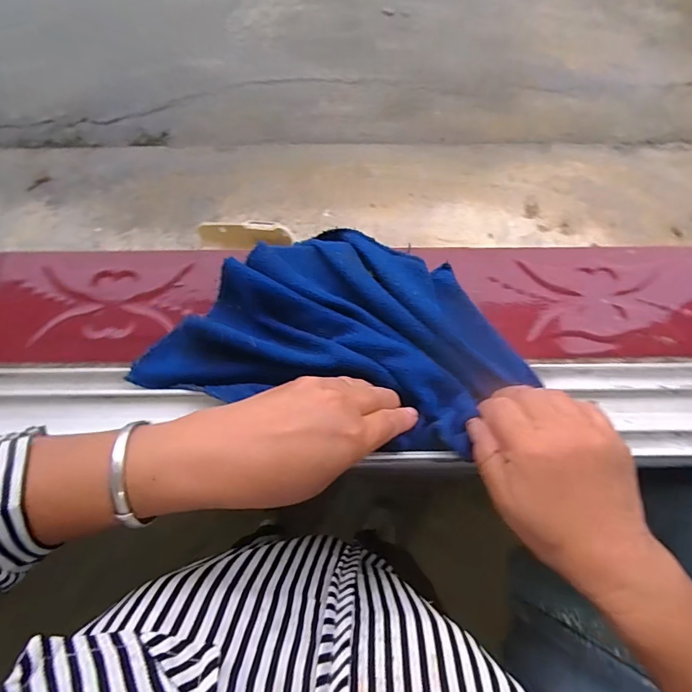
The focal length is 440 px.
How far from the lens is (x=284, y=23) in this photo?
1.743m

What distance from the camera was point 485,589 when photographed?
103.7 centimetres

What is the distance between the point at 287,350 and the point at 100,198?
1507 mm

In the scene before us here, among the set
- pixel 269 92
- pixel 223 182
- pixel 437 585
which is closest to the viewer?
pixel 437 585

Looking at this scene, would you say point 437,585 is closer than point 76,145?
Yes

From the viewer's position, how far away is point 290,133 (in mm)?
1662

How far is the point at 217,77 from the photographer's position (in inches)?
64.04

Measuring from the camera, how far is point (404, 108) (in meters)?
1.727

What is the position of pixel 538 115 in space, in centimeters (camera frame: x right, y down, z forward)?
(73.7, -88.4, 169.5)

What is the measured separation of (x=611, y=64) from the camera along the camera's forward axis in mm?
1671

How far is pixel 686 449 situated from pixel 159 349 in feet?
1.328

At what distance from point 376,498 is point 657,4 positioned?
2.280 meters

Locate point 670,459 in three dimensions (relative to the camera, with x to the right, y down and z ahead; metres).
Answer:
(0.242, 0.084, 0.330)

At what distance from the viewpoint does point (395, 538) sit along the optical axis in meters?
1.156

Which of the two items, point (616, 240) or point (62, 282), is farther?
point (616, 240)

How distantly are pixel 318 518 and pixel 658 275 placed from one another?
3.226 ft

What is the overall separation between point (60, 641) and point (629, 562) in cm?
28.6

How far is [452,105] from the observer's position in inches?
67.89

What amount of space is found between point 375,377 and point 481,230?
1320 mm

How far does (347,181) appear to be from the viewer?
1.536m

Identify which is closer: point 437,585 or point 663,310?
point 663,310

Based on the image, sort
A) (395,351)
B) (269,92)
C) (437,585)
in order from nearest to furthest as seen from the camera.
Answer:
(395,351), (437,585), (269,92)

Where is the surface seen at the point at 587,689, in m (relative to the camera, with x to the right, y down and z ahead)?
(0.267, 0.381, 0.492)
